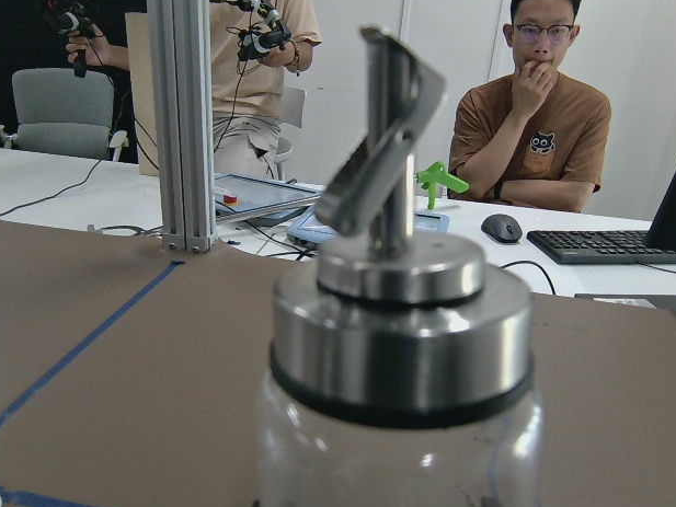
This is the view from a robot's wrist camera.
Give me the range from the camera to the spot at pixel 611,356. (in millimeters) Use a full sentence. The spot at pixel 611,356 lies at roughly 513 mm from the camera.
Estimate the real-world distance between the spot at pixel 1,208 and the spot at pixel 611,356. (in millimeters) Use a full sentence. The vector from the spot at pixel 1,208 to the spot at pixel 611,356 has a length of 1143 mm.
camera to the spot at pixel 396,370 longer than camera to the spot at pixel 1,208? no
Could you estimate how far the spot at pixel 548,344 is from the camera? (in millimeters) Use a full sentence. The camera sees the spot at pixel 548,344 at a depth of 526 mm.
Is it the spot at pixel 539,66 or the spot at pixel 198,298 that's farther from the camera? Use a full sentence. Of the spot at pixel 539,66 and the spot at pixel 198,298, the more distant from the viewpoint is the spot at pixel 539,66.
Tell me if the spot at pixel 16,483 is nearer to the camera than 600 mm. yes
